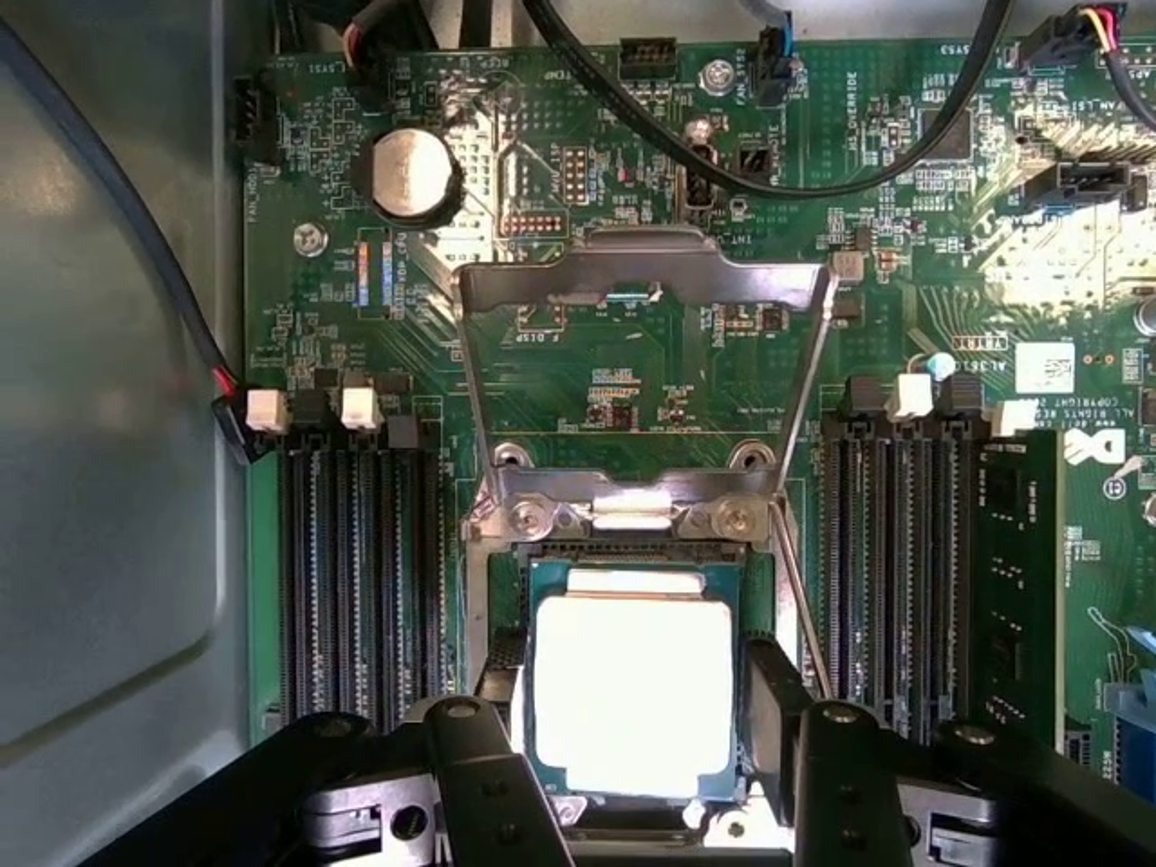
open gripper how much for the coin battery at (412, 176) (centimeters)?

About 2.5 cm

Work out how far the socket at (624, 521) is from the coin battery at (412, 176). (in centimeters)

About 9.1 cm

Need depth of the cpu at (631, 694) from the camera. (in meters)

About 0.153 m

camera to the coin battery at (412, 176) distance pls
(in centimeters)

About 16.0 cm

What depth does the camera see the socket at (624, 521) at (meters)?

About 0.157 m

